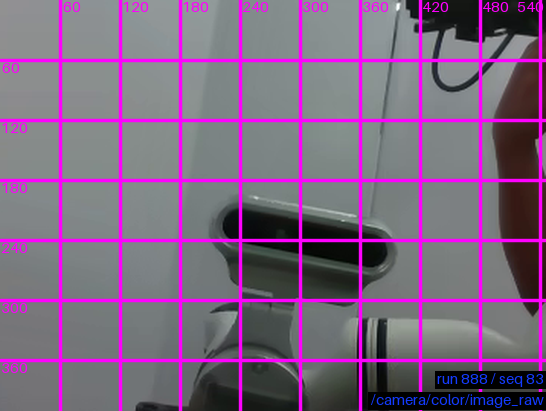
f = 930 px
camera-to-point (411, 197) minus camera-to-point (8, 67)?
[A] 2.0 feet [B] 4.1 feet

A

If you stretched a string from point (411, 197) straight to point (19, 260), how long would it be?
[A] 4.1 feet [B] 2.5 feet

B

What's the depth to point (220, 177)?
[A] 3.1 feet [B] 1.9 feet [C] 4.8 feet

C

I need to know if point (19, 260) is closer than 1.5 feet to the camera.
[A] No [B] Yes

A

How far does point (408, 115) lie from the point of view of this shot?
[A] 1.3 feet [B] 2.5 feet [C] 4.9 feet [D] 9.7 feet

C

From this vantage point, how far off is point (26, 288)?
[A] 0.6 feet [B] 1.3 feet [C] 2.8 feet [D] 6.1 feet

C

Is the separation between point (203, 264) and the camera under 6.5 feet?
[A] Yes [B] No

A

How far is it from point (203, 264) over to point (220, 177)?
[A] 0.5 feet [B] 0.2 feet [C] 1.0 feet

A

